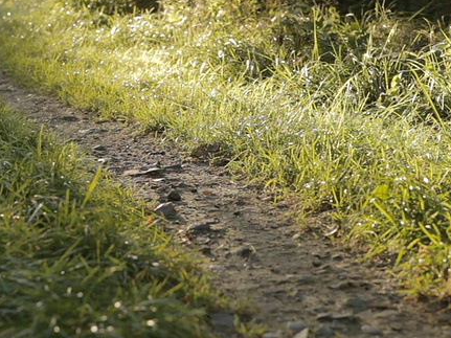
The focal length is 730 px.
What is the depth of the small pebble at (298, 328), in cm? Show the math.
Edge pixels: (289, 332), (307, 323)
Real span ≈ 6.9 cm
Apparent span = √((307 − 289)² + (332 − 323)²) = 20 px
Depth = focal length × real span / apparent span = 730 × 6.9 / 20 = 251.8 cm
